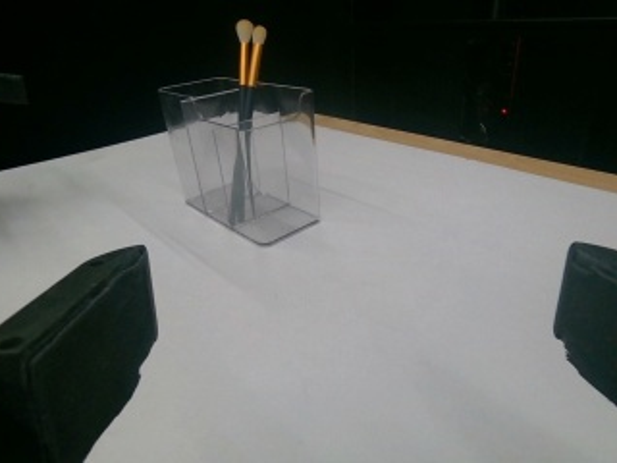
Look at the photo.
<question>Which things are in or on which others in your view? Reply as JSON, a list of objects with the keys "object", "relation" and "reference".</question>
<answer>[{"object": "two brushes", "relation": "in", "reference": "clear container"}, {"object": "clear container", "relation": "on", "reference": "white table"}]</answer>
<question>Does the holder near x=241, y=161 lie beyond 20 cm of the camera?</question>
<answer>Yep</answer>
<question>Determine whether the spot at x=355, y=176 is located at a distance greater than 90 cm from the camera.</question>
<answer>Nope</answer>
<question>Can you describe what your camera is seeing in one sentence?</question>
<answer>Two brushes with pale tips stand in a clear plastic container on a white surface, with my dark gripper fingers at either side of the view.</answer>
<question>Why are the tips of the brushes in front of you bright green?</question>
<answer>The brush tips aren't green; they are a pale cream colour.</answer>
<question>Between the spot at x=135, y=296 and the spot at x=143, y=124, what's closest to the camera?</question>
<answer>Of the spot at x=135, y=296 and the spot at x=143, y=124, the one in front from the camera's view is the spot at x=135, y=296.</answer>
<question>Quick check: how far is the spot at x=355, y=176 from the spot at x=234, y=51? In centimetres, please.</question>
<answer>The straight-line distance between the spot at x=355, y=176 and the spot at x=234, y=51 is 111.2 cm.</answer>
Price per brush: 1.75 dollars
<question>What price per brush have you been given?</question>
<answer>1.75 dollars</answer>
